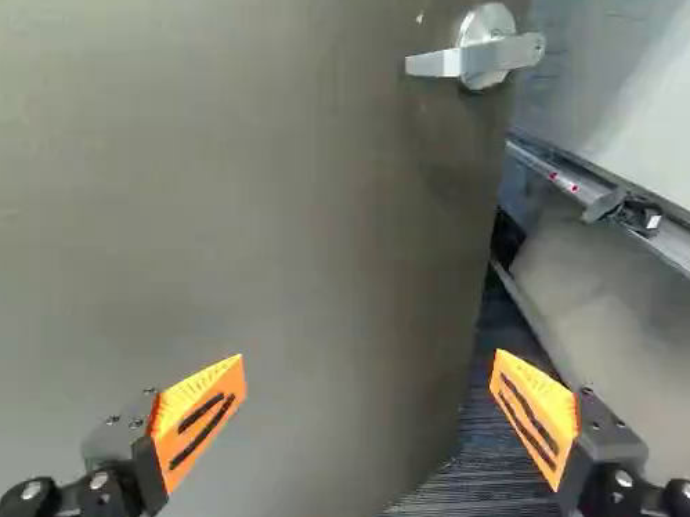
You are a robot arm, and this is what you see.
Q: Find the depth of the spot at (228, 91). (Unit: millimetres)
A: 295
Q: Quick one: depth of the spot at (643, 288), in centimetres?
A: 83
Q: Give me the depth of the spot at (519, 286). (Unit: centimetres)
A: 151
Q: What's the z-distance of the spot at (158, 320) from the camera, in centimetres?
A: 34
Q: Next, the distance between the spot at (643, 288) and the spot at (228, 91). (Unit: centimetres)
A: 107
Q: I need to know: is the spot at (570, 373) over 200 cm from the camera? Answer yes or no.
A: no
